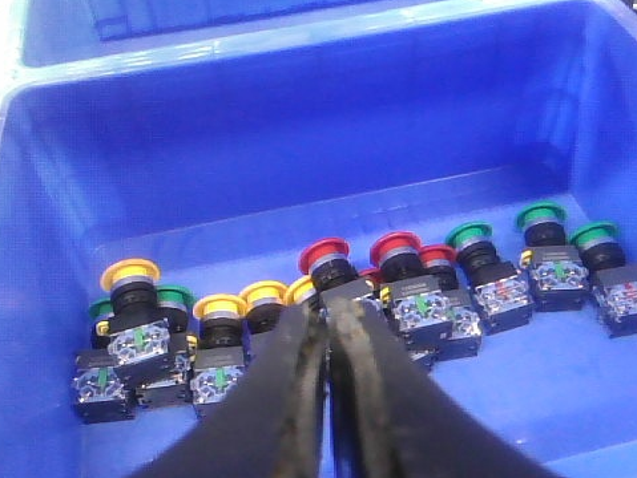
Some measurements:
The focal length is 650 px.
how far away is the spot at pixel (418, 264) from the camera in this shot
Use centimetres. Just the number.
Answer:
43.8
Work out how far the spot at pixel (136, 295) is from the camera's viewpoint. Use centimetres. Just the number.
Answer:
42.6
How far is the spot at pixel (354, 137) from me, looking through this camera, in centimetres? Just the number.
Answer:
50.0
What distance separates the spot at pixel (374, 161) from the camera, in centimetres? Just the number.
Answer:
52.3
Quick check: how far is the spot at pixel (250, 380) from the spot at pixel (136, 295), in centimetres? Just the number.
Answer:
34.7
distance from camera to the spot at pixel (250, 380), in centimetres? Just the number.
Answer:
9.6
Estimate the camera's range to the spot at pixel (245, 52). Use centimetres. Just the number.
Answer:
42.8
